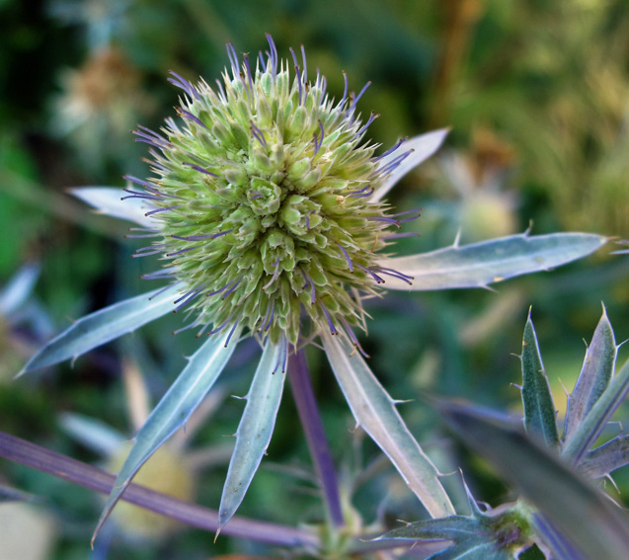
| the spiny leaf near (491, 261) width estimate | 3 millimeters. |
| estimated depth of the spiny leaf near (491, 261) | 54 millimeters. |
